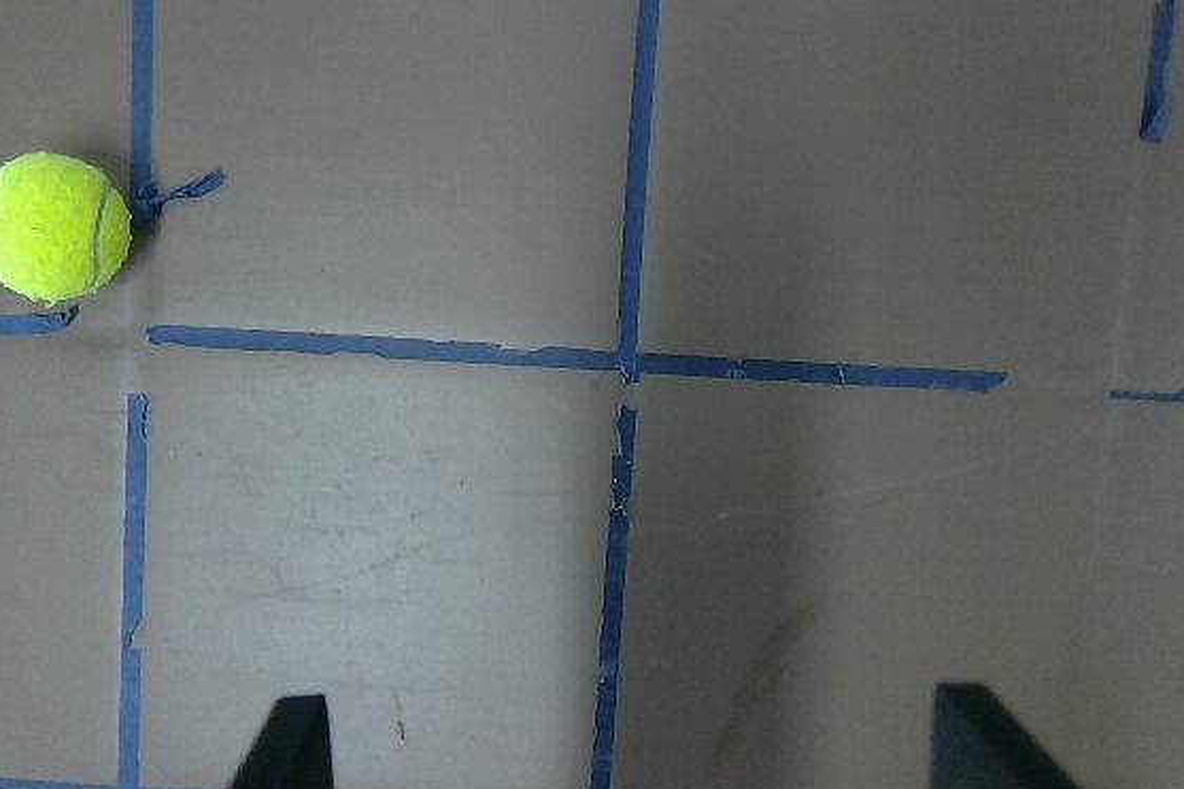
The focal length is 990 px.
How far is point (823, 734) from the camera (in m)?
0.498
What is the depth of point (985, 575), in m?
0.490
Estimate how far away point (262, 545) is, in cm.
49.0
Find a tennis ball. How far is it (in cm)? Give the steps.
Position in the image: (47, 224)
Endpoints: (17, 289), (81, 162)
Size in pixels = sqrt((81 - 17)^2 + (289 - 162)^2) = 142 px
Real size: about 6.2 cm
Depth = focal length * real size / size in pixels = 990 * 6.2 / 142 = 43.2 cm
